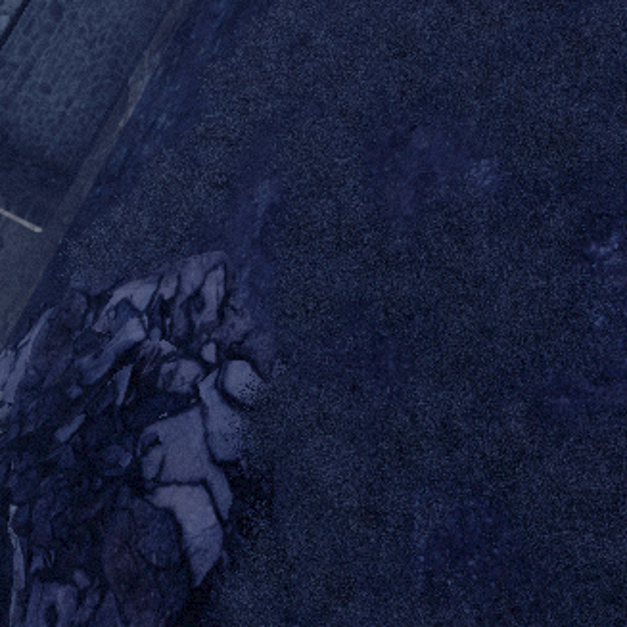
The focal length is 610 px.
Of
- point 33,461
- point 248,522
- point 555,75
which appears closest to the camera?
point 555,75

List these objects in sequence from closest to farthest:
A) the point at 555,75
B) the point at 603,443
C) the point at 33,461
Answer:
the point at 603,443 < the point at 555,75 < the point at 33,461

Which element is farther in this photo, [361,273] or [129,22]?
[129,22]

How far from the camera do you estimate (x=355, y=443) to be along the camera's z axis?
6619 millimetres

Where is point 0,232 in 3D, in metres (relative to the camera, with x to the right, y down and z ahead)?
(-7.96, -2.01, 14.59)

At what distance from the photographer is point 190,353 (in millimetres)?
8692

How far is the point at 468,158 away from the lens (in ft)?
23.1

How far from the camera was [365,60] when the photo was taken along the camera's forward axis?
7.87 metres

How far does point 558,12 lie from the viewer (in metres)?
6.56

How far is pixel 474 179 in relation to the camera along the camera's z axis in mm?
6911

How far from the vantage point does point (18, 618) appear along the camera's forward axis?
28.0 ft

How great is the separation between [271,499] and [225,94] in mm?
6404

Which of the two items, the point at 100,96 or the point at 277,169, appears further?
the point at 100,96

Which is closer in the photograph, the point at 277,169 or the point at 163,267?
the point at 277,169

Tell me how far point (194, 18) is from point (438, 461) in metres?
10.4

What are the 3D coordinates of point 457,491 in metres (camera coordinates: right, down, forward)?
(1.19, 1.48, 5.91)

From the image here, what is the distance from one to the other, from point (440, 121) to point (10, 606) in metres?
8.56

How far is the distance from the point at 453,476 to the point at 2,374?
29.4 ft

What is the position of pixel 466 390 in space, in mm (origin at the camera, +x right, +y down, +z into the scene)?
(1316, 626, 5899)

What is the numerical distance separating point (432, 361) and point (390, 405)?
64 centimetres

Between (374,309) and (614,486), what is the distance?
266cm

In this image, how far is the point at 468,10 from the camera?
7.32m

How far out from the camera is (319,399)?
683 cm
